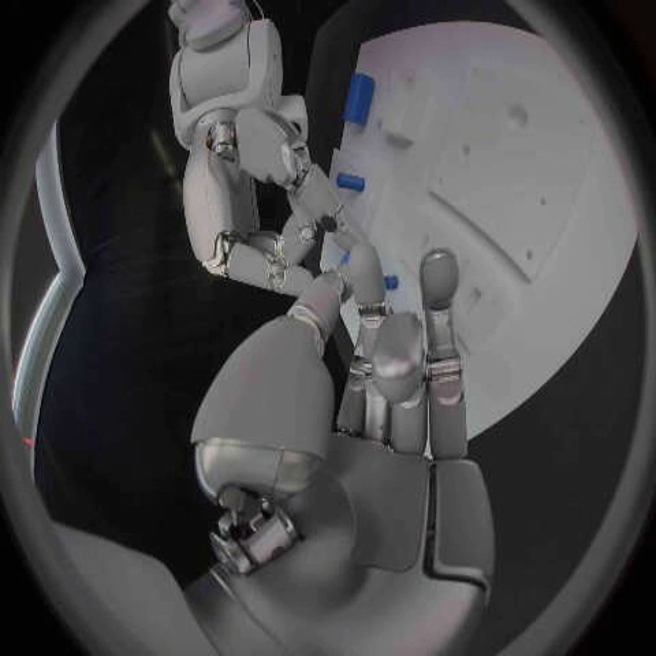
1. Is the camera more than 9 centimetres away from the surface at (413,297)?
Yes
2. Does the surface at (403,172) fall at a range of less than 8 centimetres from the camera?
No
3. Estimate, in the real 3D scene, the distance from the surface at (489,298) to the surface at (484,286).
0.9 centimetres
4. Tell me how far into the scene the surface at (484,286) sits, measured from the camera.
11.0 centimetres
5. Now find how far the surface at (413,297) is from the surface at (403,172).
11.4 centimetres
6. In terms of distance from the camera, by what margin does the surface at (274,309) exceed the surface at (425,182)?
77.0 centimetres
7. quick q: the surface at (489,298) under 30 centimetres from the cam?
Yes
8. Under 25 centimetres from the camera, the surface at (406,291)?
Yes
